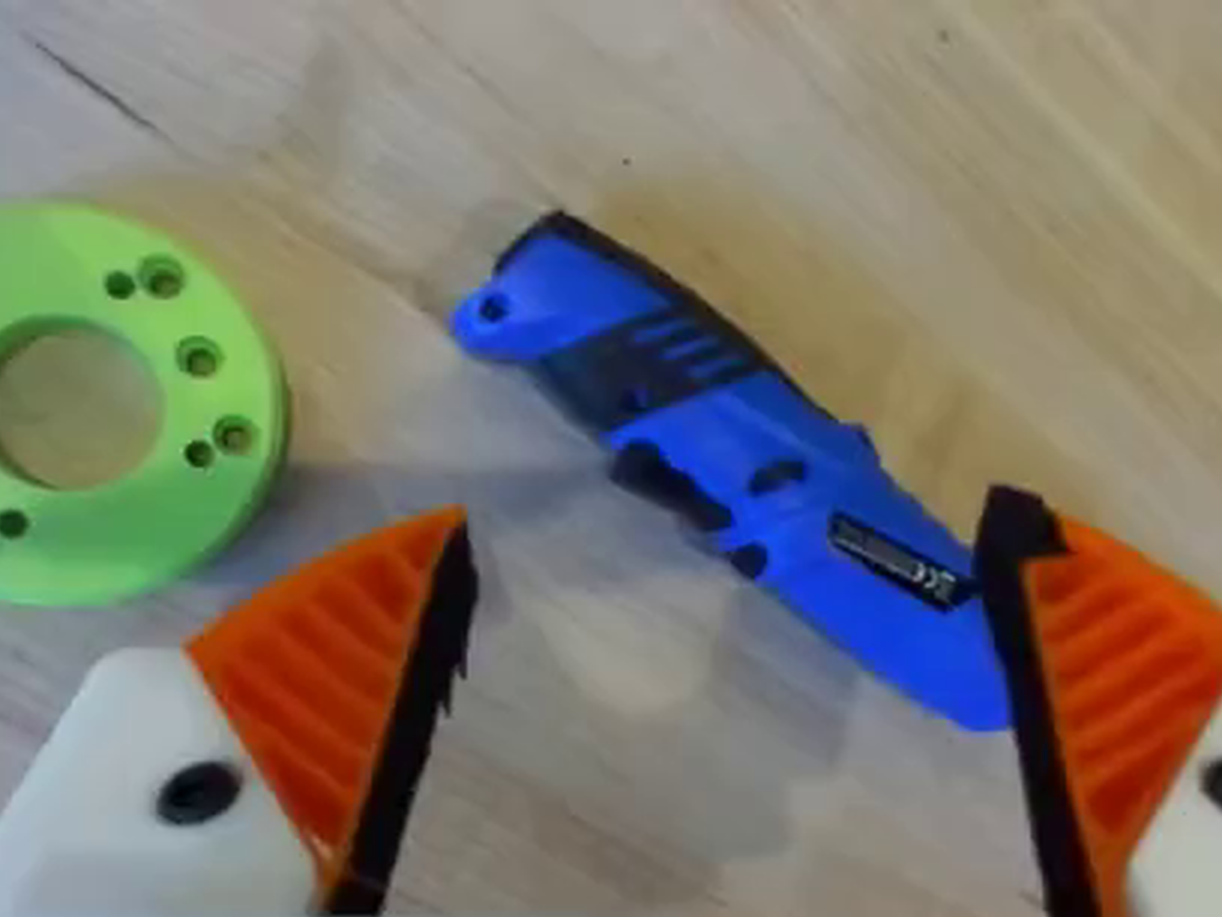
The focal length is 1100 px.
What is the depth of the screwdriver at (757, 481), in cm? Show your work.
Physical size ≈ 4.7 cm
Edges: (708, 542), (818, 408)
Size in pixels = √((818 − 708)² + (542 − 408)²) = 173 px
Depth = focal length × physical size / size in pixels = 1100 × 4.7 / 173 = 29.9 cm
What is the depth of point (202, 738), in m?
0.123
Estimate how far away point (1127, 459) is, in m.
0.394
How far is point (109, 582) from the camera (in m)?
0.244
